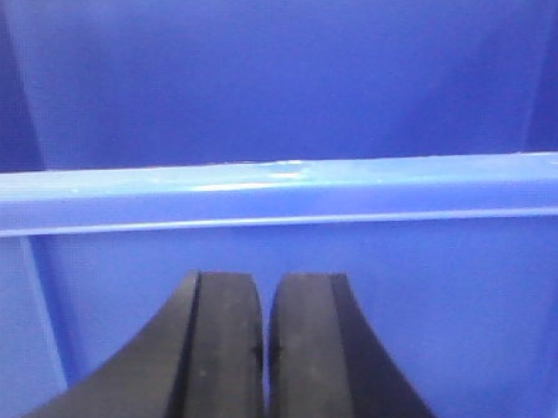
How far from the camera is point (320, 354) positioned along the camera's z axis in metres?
0.097

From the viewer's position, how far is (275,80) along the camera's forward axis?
509 millimetres

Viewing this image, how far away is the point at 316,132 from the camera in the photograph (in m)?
0.534

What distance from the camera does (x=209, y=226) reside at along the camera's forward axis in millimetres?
196

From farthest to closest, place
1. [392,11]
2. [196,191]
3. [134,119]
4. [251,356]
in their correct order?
[134,119] > [392,11] > [196,191] > [251,356]

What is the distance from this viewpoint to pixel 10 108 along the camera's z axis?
1.570 feet

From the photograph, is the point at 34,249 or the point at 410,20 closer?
the point at 34,249

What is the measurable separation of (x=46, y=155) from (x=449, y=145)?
35.7cm

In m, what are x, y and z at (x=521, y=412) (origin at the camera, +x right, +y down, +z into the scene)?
(0.101, 0.085, 0.271)

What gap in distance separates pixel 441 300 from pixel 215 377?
159 millimetres

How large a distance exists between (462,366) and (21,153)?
391mm

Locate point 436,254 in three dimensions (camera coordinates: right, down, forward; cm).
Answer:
(5.5, 1.6, 22.0)

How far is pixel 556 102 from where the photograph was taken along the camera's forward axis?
1.620 ft

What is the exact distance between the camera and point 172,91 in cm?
51.2

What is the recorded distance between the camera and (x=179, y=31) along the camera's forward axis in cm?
48.7

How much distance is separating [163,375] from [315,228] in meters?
0.126

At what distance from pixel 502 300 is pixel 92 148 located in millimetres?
399

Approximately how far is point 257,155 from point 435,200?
0.357 m

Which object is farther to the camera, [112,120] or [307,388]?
[112,120]

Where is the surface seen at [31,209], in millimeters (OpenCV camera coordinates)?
(-77, 0, 189)

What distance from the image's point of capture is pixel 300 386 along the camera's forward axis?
0.089m

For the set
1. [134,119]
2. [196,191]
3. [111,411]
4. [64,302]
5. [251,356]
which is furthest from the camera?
[134,119]
